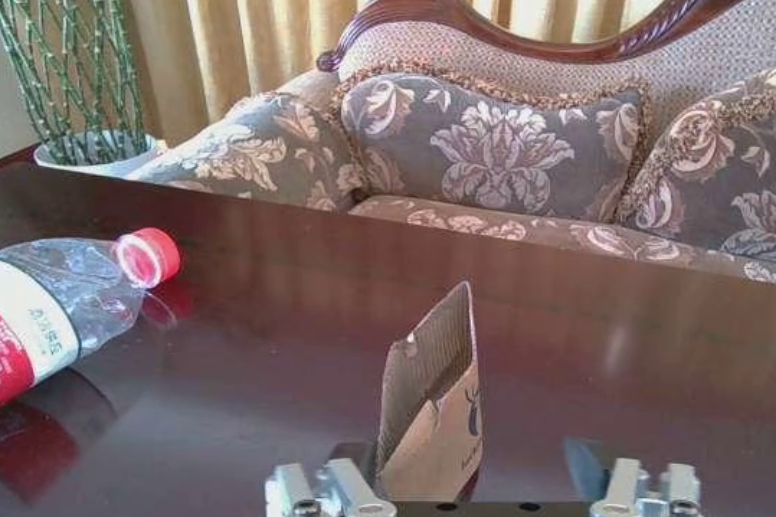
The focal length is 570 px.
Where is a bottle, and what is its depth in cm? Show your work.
Position in the image: (68, 294)
Edges: (35, 241), (97, 348)
Size in the image = √((97 − 35)² + (348 − 241)²) = 124 px
Actual size ≈ 6.3 cm
Distance = focal length × actual size / size in the image = 570 × 6.3 / 124 = 29.0 cm
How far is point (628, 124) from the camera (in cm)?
123.1
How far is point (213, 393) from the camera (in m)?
0.28
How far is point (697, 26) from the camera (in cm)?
128.3
